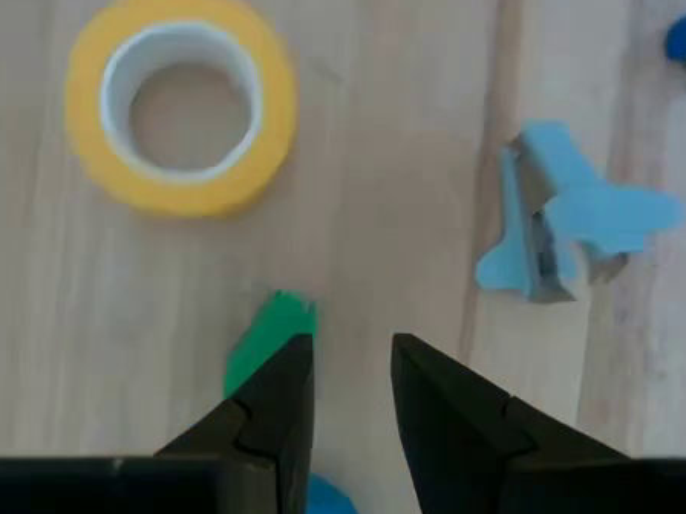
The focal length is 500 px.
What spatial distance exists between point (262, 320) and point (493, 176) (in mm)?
91

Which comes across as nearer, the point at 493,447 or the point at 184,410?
the point at 493,447

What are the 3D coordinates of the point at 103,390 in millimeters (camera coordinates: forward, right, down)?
(147, -74, 42)

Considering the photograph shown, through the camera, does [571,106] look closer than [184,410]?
No

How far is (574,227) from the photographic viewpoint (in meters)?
0.130

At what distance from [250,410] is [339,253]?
9.6cm

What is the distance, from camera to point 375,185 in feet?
0.537

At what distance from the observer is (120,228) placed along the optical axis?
14.8 cm

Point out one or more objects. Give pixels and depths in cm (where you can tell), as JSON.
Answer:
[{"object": "yellow tape roll", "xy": [181, 120], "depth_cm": 15.0}, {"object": "light blue staple remover", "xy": [561, 221], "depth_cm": 13.1}, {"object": "green clip", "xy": [270, 335]}]

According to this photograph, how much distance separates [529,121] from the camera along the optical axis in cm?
17.4

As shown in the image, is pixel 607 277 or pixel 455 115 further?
pixel 455 115

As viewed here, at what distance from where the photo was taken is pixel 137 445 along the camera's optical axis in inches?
5.89

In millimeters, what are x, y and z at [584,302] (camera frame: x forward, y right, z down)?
(179, 83, 16)

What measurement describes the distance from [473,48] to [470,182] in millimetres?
45

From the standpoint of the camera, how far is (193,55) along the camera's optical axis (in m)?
0.142

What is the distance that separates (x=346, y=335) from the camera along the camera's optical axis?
16.2cm

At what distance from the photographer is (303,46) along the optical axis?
158mm

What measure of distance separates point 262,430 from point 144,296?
0.101m
